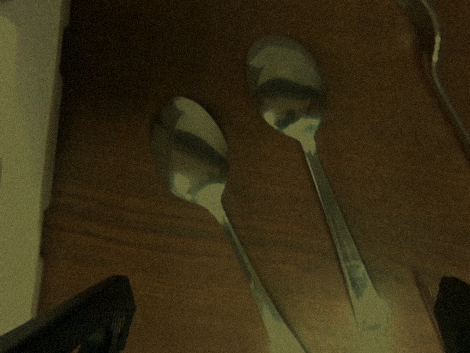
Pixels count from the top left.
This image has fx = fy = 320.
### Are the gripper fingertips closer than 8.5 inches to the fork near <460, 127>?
Yes.

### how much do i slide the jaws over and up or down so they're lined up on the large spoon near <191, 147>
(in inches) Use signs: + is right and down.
(-2.1, -0.3)

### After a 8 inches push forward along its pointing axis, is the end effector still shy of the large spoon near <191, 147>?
No.

